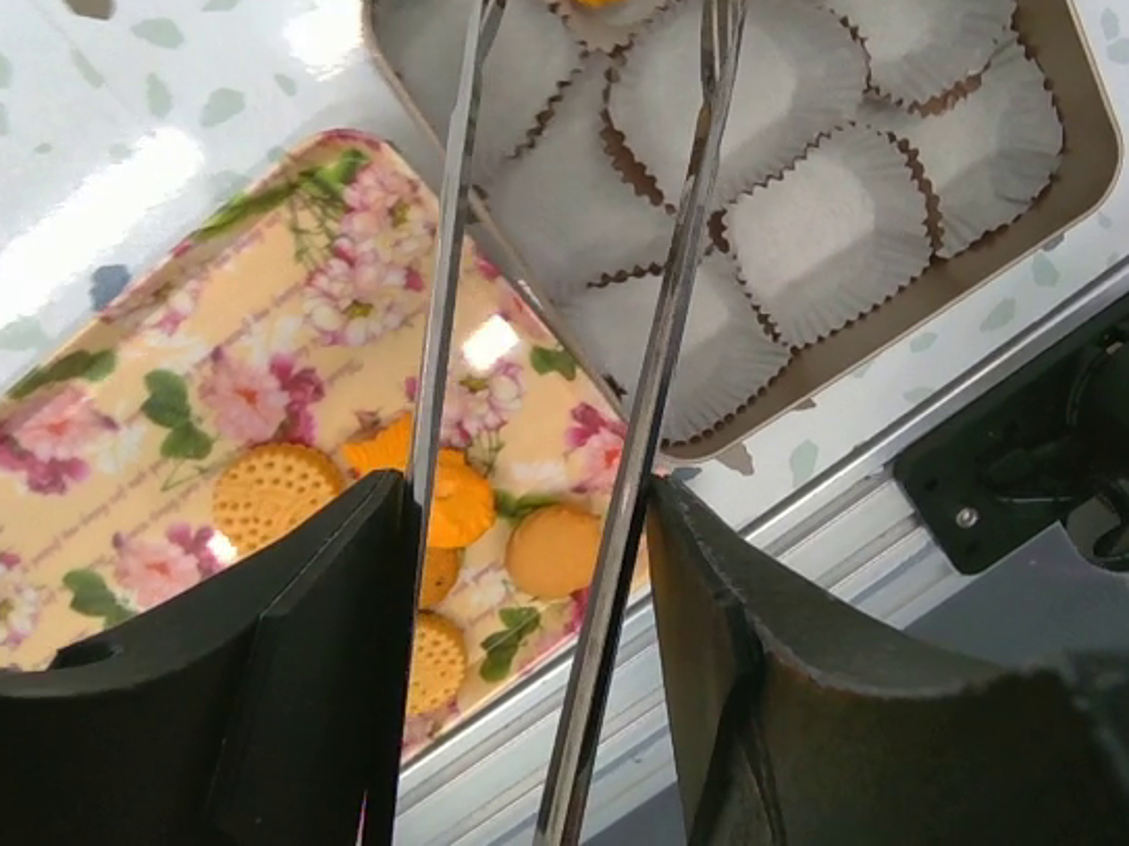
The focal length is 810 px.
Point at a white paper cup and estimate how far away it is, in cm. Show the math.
Location: (830, 238)
Opposite edges: (748, 295), (911, 179)
Size in the image = sqrt((911 - 748)^2 + (295 - 179)^2) = 200 px
True size ≈ 7.0 cm
Depth = focal length * true size / size in the image = 810 * 7.0 / 200 = 28.4 cm
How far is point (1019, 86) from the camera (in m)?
0.281
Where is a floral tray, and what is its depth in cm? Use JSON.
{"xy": [53, 522], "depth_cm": 30.5}
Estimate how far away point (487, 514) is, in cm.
30.8
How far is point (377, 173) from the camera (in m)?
0.284
